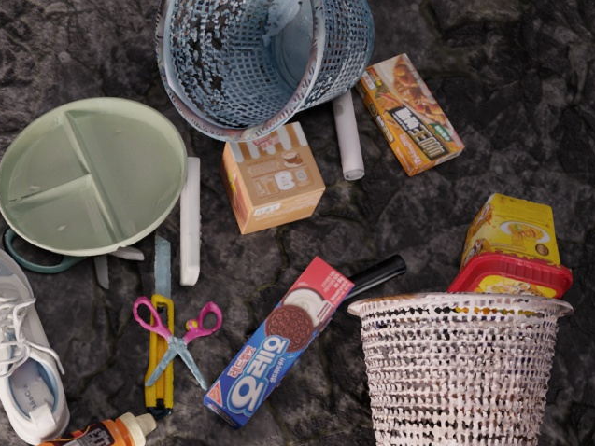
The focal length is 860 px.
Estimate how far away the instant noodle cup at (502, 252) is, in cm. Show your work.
Edges: (450, 284), (572, 283)
Physical size ≈ 14.3 cm
Size in the image = √((572 − 450)² + (284 − 283)²) = 122 px
Distance = focal length × physical size ÷ size in the image = 860 × 14.3 ÷ 122 = 100.8 cm
